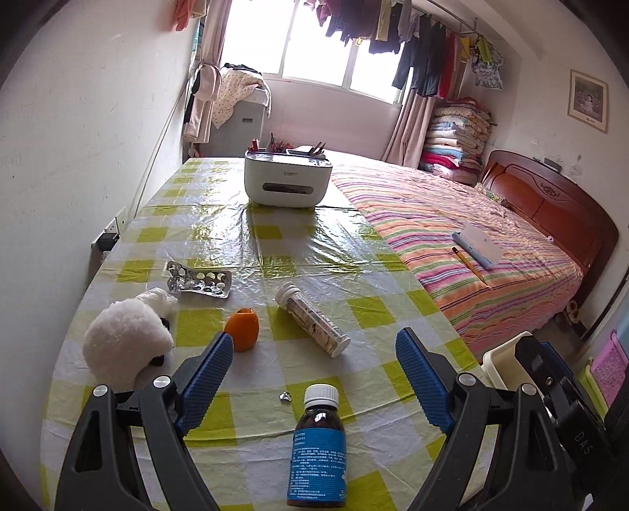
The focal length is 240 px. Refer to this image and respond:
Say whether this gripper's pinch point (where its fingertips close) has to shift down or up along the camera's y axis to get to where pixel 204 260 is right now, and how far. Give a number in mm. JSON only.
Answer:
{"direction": "up", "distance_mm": 45}

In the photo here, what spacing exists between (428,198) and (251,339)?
96.6 centimetres

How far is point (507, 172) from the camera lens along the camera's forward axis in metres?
1.769

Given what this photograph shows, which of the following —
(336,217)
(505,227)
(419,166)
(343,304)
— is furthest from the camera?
(419,166)

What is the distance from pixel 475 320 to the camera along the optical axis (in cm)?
45.5

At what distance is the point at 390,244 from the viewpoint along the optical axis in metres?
0.546

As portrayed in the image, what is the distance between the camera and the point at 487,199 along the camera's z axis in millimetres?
1635

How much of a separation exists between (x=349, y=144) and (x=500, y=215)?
1900 millimetres

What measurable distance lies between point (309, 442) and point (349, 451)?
58 mm

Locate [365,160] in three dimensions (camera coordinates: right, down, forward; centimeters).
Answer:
(31.6, -66.2, 137.3)

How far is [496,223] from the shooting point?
1.021 metres

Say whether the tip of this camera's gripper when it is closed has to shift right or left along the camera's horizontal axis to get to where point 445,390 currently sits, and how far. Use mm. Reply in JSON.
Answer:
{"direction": "right", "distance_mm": 46}

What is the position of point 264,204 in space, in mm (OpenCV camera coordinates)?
(-116, -145, 533)

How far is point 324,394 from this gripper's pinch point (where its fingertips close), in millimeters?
91

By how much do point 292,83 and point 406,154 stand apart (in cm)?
154.9

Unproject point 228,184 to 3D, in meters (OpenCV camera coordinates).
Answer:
(-0.249, -0.237, 0.634)

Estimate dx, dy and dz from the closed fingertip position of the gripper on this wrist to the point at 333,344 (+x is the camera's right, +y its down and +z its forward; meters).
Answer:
(0.019, 0.046, 0.112)

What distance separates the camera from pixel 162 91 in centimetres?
73.2

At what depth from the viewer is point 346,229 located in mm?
524

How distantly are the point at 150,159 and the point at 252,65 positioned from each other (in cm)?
185.6

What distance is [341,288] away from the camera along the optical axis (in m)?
0.359

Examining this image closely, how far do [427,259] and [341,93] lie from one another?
8.444 feet

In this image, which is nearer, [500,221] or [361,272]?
[361,272]

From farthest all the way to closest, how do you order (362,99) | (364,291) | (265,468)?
1. (362,99)
2. (364,291)
3. (265,468)

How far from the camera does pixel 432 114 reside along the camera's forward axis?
230.6 cm

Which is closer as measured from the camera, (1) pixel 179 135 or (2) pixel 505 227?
(2) pixel 505 227
